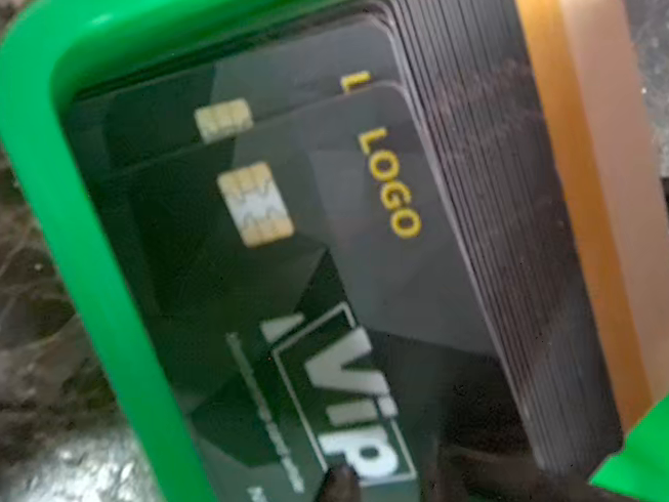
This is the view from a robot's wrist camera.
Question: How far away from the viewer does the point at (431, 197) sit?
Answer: 3.7 inches

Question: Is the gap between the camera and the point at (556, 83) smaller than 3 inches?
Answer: no

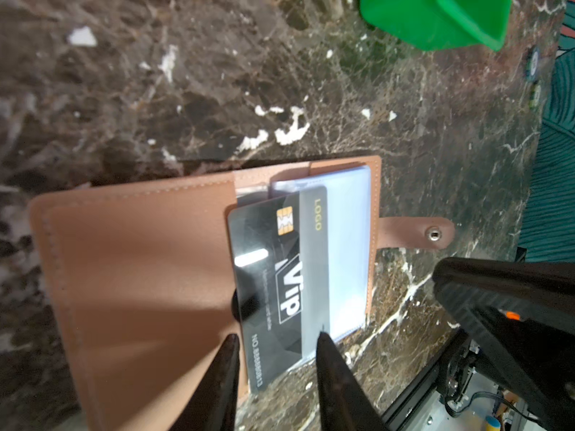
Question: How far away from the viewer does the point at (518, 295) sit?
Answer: 4.7 inches

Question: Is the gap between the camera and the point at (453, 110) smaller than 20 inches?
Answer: yes

